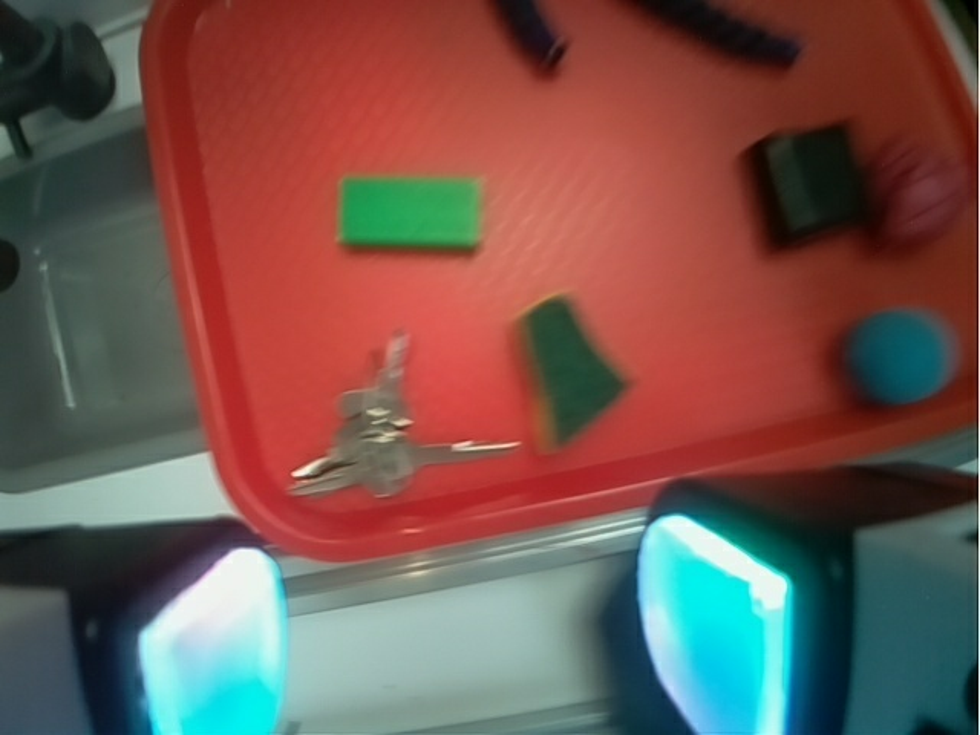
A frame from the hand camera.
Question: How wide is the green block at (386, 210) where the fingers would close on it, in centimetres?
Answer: 3.2 cm

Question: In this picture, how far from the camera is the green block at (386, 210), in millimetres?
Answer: 236 mm

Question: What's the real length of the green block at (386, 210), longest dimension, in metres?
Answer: 0.066 m

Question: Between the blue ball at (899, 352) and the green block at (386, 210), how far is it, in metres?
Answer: 0.239 m

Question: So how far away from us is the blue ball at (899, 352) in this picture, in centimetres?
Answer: 20.7 cm

